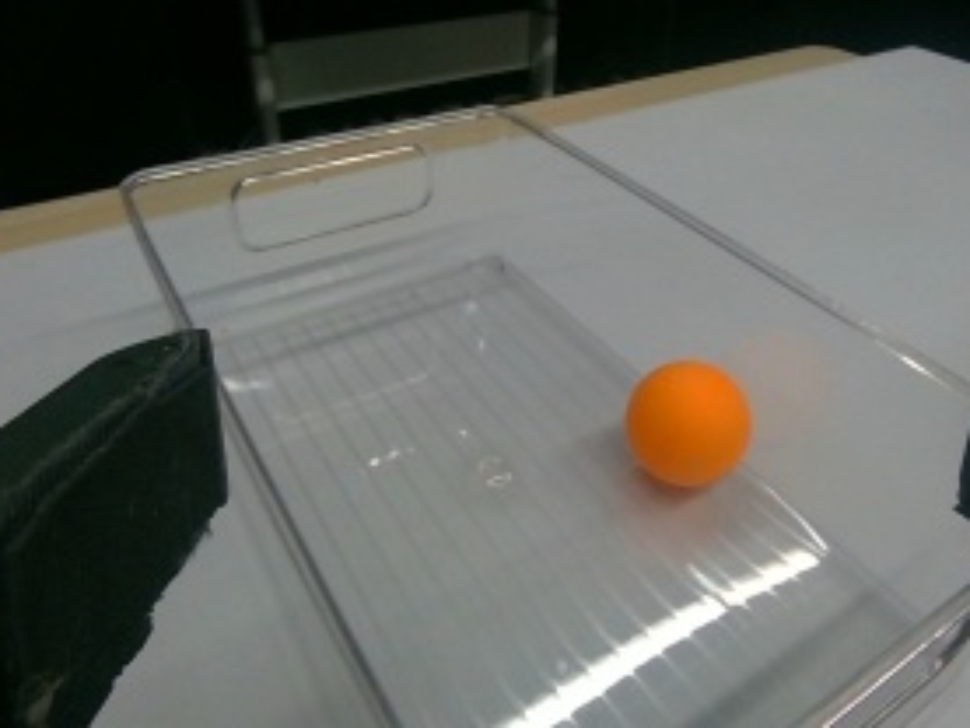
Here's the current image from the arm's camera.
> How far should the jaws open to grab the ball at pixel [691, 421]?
4.0 cm
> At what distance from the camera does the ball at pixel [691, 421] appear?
23.6 cm
